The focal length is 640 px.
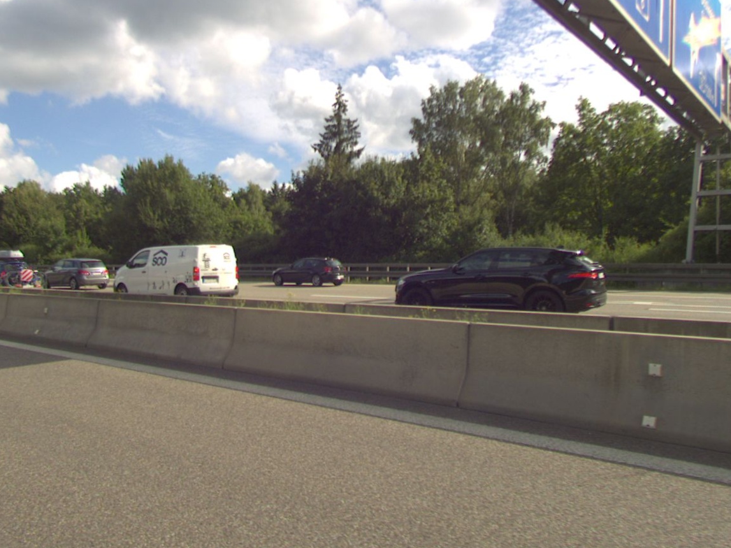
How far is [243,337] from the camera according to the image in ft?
27.5

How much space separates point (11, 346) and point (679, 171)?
42122mm

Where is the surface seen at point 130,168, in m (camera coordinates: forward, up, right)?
(76.67, 12.80, -29.34)

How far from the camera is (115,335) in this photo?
10.2 meters

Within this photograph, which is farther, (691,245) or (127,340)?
(691,245)

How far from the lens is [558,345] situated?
6.02 meters

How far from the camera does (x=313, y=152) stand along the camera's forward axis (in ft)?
192

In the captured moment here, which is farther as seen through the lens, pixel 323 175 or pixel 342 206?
pixel 342 206

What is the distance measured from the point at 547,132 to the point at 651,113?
30.5 ft

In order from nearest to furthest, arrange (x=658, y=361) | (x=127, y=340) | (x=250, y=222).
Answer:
(x=658, y=361) → (x=127, y=340) → (x=250, y=222)

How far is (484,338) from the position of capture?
6.44 meters

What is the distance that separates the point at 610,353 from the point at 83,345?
8.39 m

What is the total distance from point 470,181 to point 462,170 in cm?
188

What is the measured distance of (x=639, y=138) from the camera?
49.9 meters

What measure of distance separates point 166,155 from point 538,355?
5818 centimetres

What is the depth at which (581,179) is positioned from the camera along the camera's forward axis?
1989 inches

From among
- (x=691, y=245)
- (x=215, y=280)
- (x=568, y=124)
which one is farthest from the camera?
(x=568, y=124)

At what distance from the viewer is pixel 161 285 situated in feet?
64.0

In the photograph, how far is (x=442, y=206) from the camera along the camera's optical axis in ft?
135

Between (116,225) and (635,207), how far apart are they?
4228cm

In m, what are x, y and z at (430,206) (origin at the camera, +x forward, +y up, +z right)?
(41.02, 4.21, 4.07)

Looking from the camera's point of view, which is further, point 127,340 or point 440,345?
point 127,340

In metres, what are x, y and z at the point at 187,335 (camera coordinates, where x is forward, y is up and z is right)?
(9.14, -0.88, -2.62)
